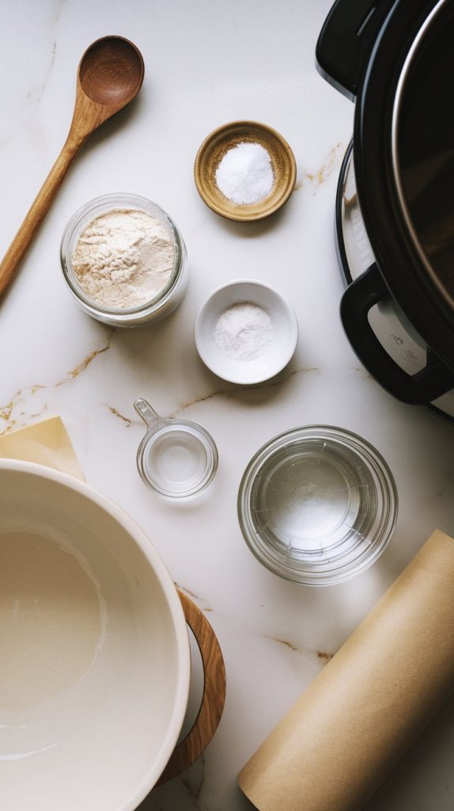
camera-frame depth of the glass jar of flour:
602 mm
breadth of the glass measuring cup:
61 mm
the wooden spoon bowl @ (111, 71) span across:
53 mm
